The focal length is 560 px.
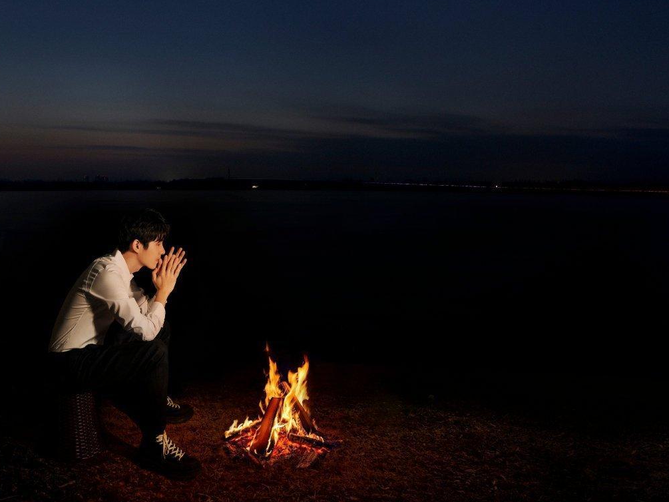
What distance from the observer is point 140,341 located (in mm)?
4449

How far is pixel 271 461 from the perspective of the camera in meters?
4.84

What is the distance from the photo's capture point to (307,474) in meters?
4.68

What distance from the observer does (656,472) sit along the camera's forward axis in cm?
486

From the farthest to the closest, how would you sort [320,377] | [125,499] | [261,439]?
[320,377], [261,439], [125,499]

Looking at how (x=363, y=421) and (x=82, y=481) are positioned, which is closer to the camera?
(x=82, y=481)

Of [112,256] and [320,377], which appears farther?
[320,377]

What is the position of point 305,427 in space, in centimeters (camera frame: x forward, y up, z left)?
(533, -166, 28)

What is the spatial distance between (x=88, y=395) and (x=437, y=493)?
2.95 meters

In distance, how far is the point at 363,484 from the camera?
456cm

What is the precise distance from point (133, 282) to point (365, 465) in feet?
8.75

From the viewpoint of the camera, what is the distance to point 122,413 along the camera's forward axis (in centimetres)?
574

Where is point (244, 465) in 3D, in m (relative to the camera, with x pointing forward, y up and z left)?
(4.82, -1.82, 0.76)

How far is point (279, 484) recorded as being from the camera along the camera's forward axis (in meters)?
4.52

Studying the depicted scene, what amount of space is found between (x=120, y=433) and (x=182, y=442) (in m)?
0.59

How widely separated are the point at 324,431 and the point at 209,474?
1.26 m

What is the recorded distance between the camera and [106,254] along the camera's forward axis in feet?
15.0

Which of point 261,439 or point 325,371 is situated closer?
point 261,439

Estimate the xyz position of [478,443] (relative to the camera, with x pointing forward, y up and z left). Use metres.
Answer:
(5.32, -1.81, -1.35)

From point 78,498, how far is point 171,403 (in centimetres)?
163

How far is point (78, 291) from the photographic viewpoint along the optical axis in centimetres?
437

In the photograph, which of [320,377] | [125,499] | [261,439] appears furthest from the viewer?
[320,377]

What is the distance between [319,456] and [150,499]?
1448 millimetres
